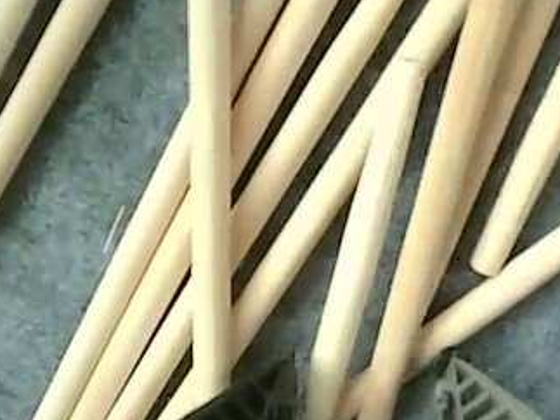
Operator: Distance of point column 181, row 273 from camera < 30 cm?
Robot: yes
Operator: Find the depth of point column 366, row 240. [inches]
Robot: Estimated at 4.7 in.
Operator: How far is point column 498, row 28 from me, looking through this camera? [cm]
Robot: Its depth is about 11.1 cm.
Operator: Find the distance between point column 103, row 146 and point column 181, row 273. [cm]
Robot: Straight line: 2.4 cm.
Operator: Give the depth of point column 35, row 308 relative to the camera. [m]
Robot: Roughly 0.139 m.
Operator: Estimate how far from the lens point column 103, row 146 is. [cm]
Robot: Around 12.9 cm.
